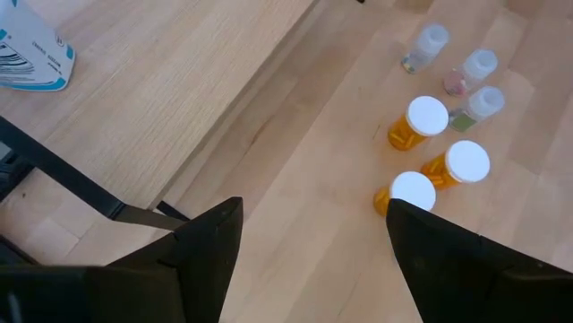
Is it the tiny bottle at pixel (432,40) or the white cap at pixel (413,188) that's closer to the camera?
The white cap.
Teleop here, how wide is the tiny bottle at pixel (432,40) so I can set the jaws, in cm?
3.0 cm.
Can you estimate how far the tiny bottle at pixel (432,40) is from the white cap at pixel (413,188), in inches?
7.4 in.
